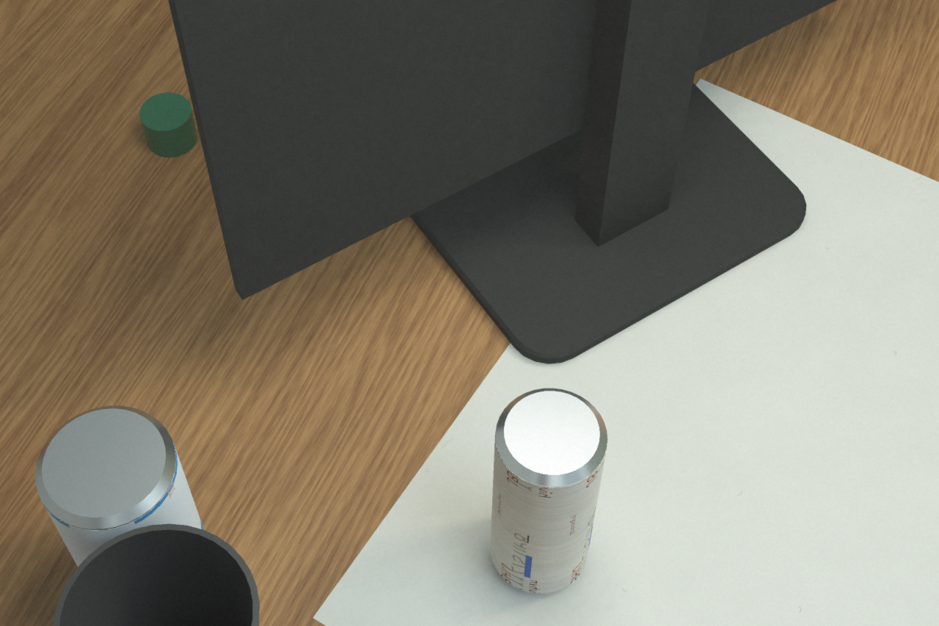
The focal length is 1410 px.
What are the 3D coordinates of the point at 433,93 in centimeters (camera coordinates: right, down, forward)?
(-1.8, -11.1, 71.2)

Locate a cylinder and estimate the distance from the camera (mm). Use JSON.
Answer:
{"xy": [168, 124], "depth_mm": 908}

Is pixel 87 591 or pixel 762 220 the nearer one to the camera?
pixel 87 591

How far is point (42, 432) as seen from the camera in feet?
2.662

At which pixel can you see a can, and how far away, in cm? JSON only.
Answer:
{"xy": [546, 488], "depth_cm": 65.0}

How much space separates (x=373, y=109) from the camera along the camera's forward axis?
2.276ft

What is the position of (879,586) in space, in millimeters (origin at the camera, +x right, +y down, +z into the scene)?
(222, 148, 760)

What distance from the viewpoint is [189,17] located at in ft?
1.907

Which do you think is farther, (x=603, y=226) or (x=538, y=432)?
(x=603, y=226)

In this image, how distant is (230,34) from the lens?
0.602 metres

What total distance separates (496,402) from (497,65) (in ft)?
0.673

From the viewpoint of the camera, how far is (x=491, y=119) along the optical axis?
0.757 meters

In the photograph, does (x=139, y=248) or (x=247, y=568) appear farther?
(x=139, y=248)

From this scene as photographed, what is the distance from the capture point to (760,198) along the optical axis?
0.897 meters

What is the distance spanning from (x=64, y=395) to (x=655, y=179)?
375mm

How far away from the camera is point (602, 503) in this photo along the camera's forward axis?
0.787m

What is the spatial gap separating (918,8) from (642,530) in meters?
0.469

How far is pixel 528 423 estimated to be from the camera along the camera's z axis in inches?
26.07

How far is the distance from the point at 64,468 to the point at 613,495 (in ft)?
0.991
